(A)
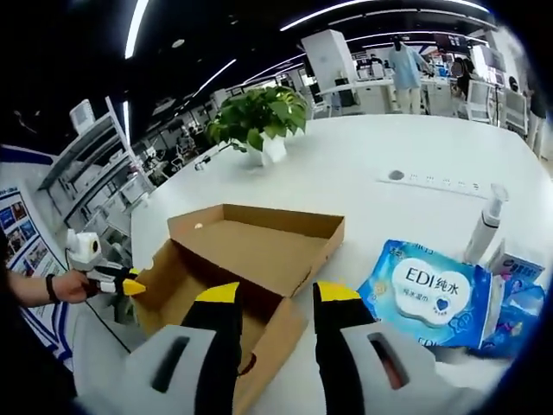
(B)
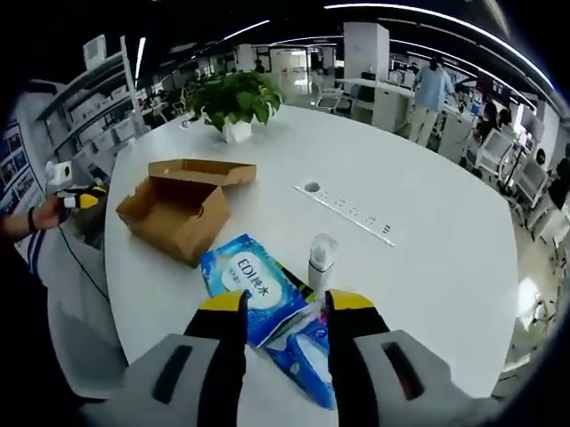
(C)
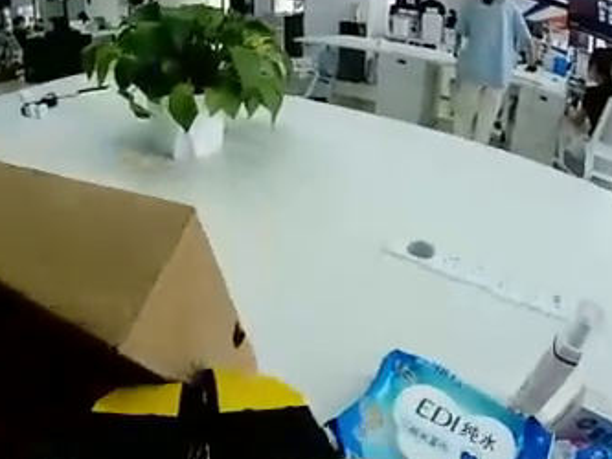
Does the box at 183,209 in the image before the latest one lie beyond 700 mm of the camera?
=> No.
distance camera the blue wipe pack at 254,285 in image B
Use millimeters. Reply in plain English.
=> Somewhere near 265 mm.
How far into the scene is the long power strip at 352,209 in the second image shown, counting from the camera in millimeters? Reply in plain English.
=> It's roughly 412 mm from the lens.
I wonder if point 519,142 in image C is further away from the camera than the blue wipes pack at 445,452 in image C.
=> Yes.
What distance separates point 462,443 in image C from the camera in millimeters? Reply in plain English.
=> It's about 236 mm away.
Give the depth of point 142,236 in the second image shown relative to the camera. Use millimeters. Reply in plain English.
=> Roughly 367 mm.
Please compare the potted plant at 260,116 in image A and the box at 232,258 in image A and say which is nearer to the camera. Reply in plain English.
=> the box
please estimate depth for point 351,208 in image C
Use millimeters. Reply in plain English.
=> Maybe 584 mm.
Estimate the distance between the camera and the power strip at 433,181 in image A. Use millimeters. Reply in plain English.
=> Around 286 mm.
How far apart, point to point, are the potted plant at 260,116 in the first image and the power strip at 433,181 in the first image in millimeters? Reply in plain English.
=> My estimate is 515 mm.
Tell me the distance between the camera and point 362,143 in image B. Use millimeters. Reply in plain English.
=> About 642 mm.
